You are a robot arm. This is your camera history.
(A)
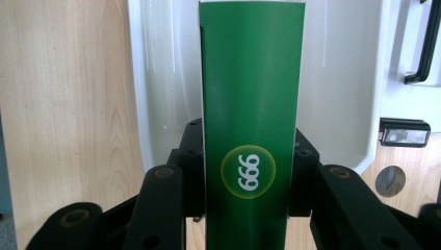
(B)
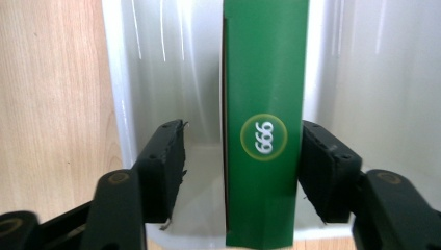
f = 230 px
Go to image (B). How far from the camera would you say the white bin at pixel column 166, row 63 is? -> 20.9 cm
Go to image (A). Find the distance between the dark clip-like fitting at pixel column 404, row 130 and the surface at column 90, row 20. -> 39.6 cm
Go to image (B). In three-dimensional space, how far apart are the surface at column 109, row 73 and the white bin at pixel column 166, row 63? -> 5.5 cm
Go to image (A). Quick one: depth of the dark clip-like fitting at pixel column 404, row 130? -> 28.1 cm
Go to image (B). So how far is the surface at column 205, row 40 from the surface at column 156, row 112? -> 8.3 cm
